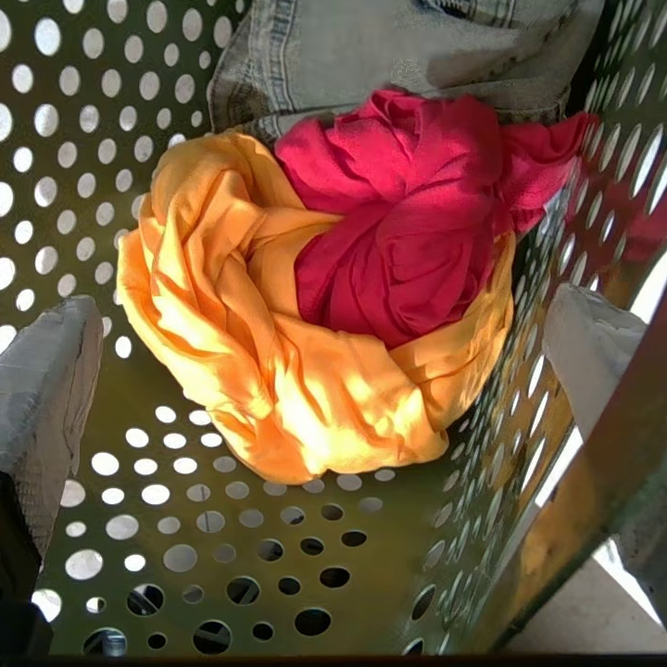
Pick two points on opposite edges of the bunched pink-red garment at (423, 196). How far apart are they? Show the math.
True size ≈ 12.5 cm
Endpoints: (400, 345), (439, 99)
Size in pixels = √((439 − 400)² + (345 − 99)²) = 249 px
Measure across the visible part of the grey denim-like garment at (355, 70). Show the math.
True size ≈ 21.9 cm
Endpoints: (216, 70), (573, 70)
Size in pixels = 573 − 216 = 357 px
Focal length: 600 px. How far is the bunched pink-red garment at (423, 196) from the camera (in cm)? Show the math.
Depth = focal length × true size / size in pixels = 600 × 12.5 / 249 = 30.1 cm
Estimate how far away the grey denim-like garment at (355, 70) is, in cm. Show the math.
Depth = focal length × true size / size in pixels = 600 × 21.9 / 357 = 36.8 cm
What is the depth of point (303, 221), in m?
0.332
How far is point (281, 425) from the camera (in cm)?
34.9
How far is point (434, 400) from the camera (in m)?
0.324
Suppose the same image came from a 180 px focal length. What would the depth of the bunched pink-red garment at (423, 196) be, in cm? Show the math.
Depth = focal length × true size / size in pixels = 180 × 12.5 / 249 = 9.0 cm
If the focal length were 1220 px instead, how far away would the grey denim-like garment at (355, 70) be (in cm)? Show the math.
Depth = focal length × true size / size in pixels = 1220 × 21.9 / 357 = 74.8 cm
